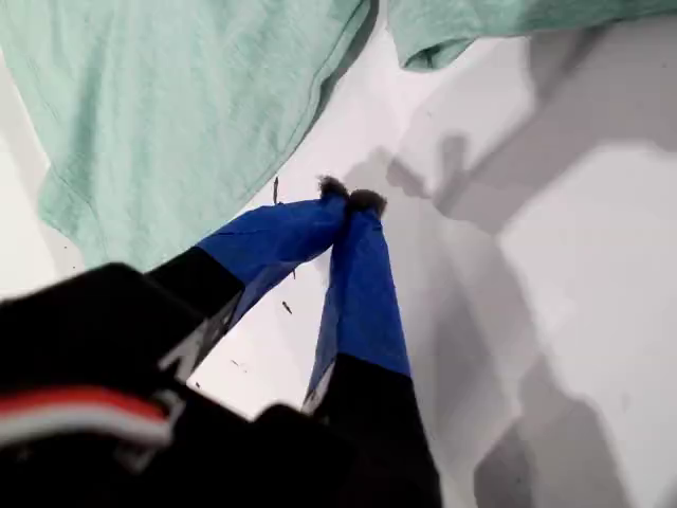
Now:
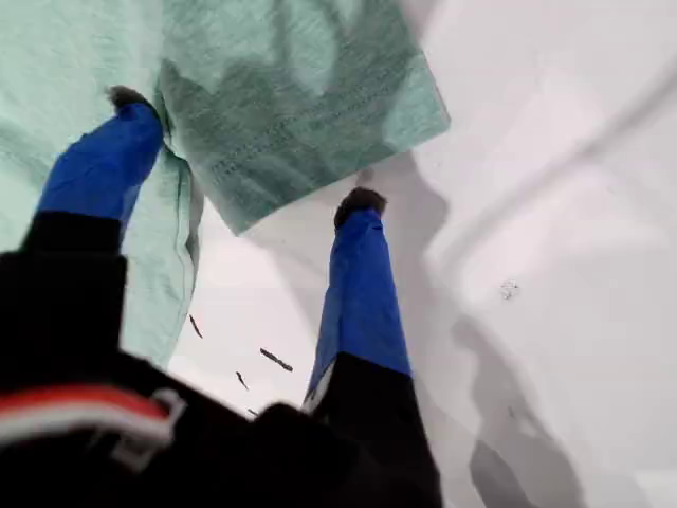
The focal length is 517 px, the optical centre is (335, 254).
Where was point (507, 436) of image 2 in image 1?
[551, 439]
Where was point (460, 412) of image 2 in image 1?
[505, 387]
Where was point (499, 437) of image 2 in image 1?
[540, 436]
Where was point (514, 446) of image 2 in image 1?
[555, 454]
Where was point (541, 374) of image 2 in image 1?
[641, 377]
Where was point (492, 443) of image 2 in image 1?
[526, 441]
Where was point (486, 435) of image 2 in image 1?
[524, 427]
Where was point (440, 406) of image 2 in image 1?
[482, 372]
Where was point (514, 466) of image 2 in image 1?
[541, 478]
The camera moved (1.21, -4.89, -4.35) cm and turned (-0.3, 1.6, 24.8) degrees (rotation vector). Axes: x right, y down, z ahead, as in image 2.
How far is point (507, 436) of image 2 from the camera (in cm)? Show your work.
Same point in image 1: (551, 439)
Lens distortion: small
With the camera's turn undone = (551, 439) rotated by (0.3, -1.6, -24.8) degrees = (590, 331)
Disparity in y = 331 − 436 = -105 px
Pixels from centre = 331 − 254 = 77 px
Depth = (focal length × move down − pixels from centre × move ahead) ÷ disparity = (517 × (-4.89) − 77 × (-4.35)) ÷ (-105) = (-2528.13 − (-334.95)) ÷ (-105) = -2193.18 ÷ (-105) = 20.9 cm
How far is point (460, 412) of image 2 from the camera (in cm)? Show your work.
Same point in image 1: (505, 387)
Lens distortion: small
With the camera's turn undone = (505, 387) rotated by (0.3, -1.6, -24.8) degrees = (528, 303)
Disparity in y = 303 − 412 = -109 px
Pixels from centre = 303 − 254 = 49 px
Depth = (focal length × move down − pixels from centre × move ahead) ÷ disparity = (517 × (-4.89) − 49 × (-4.35)) ÷ (-109) = (-2528.13 − (-213.15)) ÷ (-109) = -2314.98 ÷ (-109) = 21.2 cm
